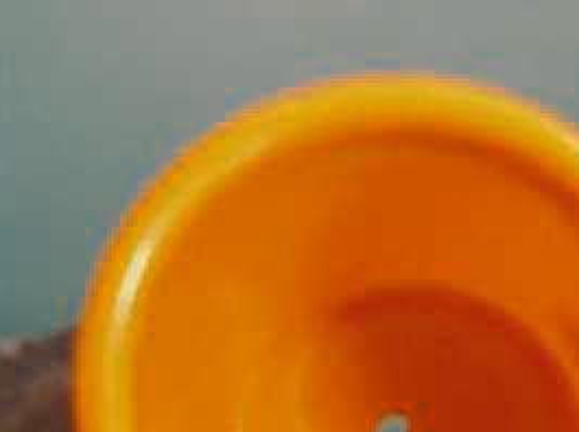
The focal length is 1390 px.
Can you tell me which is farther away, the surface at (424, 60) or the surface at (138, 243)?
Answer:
In terms of distance to the camera, between the surface at (424, 60) and the surface at (138, 243) the larger belongs to the surface at (424, 60).
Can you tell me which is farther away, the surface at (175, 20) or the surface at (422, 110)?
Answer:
In terms of distance to the camera, between the surface at (175, 20) and the surface at (422, 110) the larger belongs to the surface at (175, 20).
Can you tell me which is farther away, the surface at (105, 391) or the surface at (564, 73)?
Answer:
In terms of distance to the camera, between the surface at (105, 391) and the surface at (564, 73) the larger belongs to the surface at (564, 73).
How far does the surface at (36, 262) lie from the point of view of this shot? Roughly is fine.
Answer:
Relative to the camera, the surface at (36, 262) sits at a depth of 10 in.
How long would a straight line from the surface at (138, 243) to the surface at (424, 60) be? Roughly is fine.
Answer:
The surface at (424, 60) lies at a distance from the surface at (138, 243) of about 6 in.
